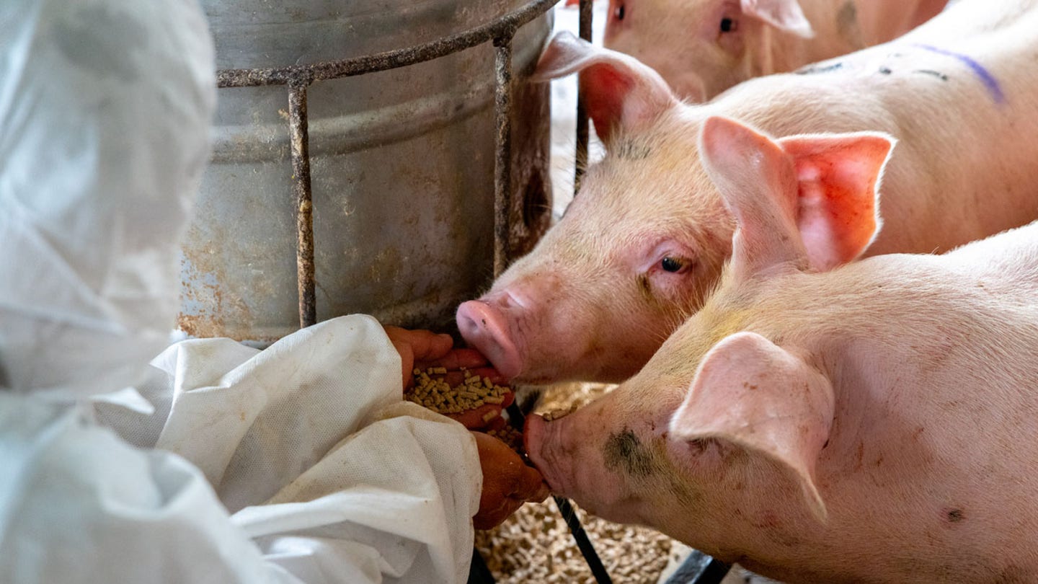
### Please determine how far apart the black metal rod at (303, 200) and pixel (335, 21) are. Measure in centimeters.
Roughly 18.6 centimeters

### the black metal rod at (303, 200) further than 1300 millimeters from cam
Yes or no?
Yes

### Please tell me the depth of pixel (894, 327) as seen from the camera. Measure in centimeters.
Roughly 161.9 centimeters

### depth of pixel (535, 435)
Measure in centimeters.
Roughly 179.2 centimeters

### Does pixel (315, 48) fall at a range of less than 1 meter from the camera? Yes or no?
No

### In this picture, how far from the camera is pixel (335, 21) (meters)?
Roughly 1.683 meters

